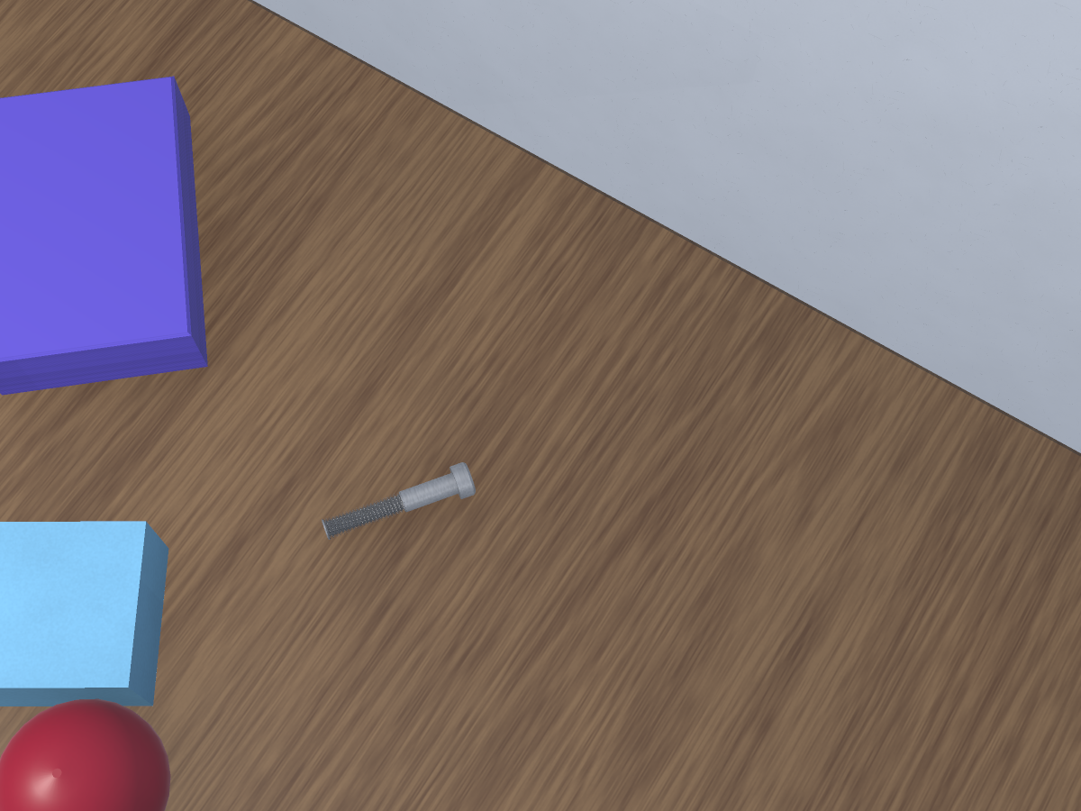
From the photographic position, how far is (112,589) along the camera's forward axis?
0.345 metres

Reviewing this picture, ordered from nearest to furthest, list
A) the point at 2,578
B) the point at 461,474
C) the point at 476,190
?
the point at 2,578
the point at 461,474
the point at 476,190

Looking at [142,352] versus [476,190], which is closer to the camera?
[142,352]

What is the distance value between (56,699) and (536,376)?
0.496 ft

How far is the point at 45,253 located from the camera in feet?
1.254

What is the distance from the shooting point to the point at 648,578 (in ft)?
1.216

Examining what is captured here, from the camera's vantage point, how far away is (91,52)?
43.4 cm

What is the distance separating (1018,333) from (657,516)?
476mm

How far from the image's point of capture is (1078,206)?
2.196ft

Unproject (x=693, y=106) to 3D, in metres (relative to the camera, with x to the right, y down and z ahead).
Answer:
(0.085, -0.167, 0.782)

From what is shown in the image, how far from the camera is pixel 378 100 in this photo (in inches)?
16.85

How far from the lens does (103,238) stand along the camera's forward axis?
38.4 cm

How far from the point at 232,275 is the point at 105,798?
0.156 meters

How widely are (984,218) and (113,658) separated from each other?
1.729 ft

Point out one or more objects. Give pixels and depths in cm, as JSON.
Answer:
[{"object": "bolt", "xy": [406, 500], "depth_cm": 37.1}]

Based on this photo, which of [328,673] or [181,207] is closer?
[328,673]

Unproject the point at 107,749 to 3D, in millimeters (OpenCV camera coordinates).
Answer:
(-98, 78, 317)

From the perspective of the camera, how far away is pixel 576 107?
0.852m
